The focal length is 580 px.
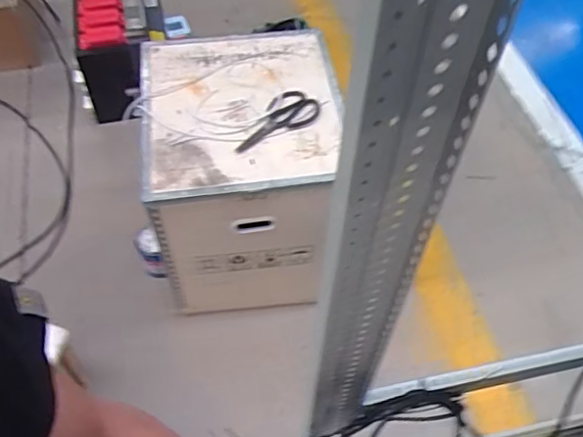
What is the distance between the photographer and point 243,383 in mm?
1483

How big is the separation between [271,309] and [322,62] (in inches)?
26.75

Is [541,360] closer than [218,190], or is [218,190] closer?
[541,360]

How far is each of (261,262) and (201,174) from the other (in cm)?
30.2

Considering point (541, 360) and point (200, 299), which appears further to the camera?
point (200, 299)

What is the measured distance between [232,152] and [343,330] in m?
0.64

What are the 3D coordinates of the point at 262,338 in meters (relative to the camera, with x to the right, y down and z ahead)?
(-0.079, 0.321, 1.552)

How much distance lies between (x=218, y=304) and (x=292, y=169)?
55.1cm

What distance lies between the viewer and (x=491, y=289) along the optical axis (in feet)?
5.54

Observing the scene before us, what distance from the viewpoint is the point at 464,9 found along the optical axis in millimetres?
350

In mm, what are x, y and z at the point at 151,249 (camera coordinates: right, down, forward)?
(-393, 86, 1623)

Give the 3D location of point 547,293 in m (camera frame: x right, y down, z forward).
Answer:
(0.737, 0.216, 1.685)

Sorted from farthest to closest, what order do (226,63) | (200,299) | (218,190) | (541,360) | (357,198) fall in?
1. (200,299)
2. (226,63)
3. (218,190)
4. (541,360)
5. (357,198)

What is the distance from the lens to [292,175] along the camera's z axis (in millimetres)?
1208

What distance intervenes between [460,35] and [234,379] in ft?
4.17

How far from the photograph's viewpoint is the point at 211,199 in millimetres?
1213

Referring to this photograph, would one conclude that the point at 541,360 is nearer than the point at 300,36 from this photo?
Yes

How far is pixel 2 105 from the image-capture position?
2.15 meters

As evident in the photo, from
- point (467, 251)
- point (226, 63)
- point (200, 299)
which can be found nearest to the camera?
point (226, 63)

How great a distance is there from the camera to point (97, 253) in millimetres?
1648

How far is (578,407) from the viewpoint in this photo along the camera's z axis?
1.38 meters

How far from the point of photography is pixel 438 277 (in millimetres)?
1675

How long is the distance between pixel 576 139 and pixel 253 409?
1447mm
